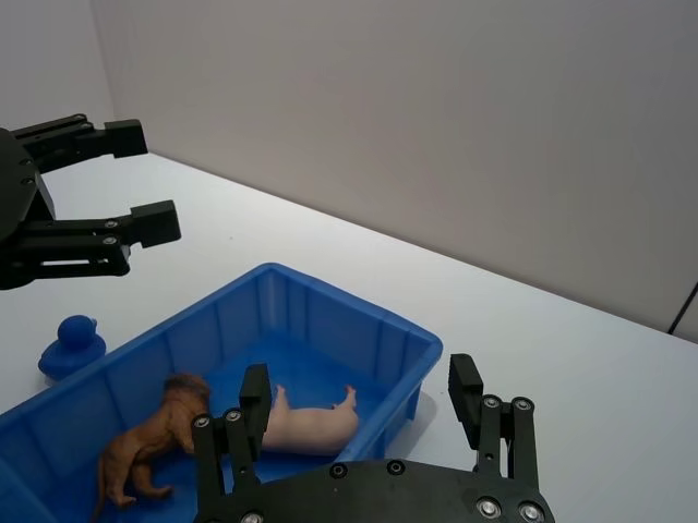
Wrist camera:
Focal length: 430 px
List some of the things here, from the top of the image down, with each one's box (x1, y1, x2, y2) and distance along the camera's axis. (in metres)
1. blue plastic bin: [0, 264, 442, 523]; 0.390 m
2. blue rubber duck: [38, 315, 106, 381]; 0.350 m
3. brown lion toy: [92, 374, 210, 523]; 0.303 m
4. pink pig toy: [263, 386, 359, 455]; 0.303 m

